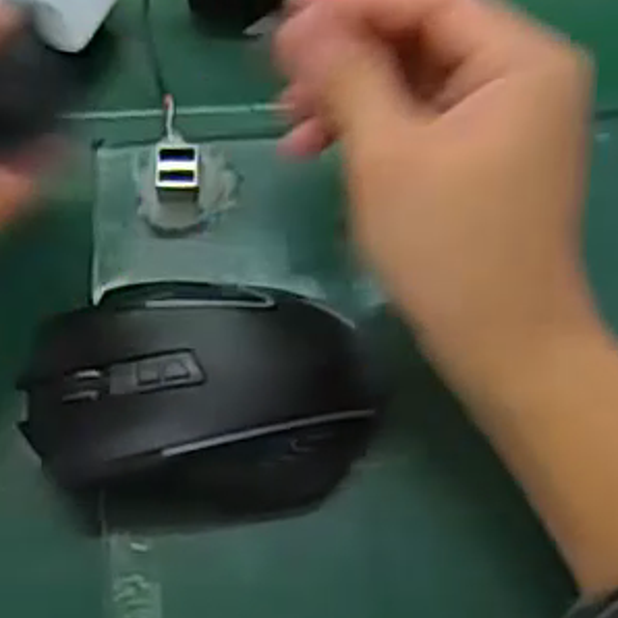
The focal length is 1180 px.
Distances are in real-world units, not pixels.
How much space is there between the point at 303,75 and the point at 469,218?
7.3 centimetres

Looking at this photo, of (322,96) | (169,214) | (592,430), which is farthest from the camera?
(169,214)

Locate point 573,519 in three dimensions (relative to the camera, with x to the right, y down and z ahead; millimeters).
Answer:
(77, 61, 345)

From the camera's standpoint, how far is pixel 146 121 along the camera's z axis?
1.476ft

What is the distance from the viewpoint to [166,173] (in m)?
0.423

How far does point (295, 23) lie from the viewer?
37.1cm

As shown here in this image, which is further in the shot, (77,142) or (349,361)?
(77,142)

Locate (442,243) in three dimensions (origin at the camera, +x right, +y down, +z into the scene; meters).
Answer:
(0.039, -0.019, 0.349)

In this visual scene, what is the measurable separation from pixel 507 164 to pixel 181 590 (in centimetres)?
17.7

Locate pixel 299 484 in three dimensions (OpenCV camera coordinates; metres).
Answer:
(-0.003, 0.059, 0.397)

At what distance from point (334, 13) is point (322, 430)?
0.436ft

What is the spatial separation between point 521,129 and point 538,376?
0.072 m

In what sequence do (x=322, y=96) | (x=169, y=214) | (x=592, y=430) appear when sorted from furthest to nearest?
(x=169, y=214), (x=322, y=96), (x=592, y=430)

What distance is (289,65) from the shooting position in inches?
14.74

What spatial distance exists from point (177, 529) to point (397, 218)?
0.133 meters

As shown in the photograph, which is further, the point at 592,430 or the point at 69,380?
the point at 69,380

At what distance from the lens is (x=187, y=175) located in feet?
1.386

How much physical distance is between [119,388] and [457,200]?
122mm

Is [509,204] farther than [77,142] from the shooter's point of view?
No

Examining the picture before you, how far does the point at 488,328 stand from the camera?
34.5 centimetres

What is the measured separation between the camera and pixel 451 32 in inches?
13.96

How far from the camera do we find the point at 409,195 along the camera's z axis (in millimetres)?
353

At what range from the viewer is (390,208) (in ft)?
1.163
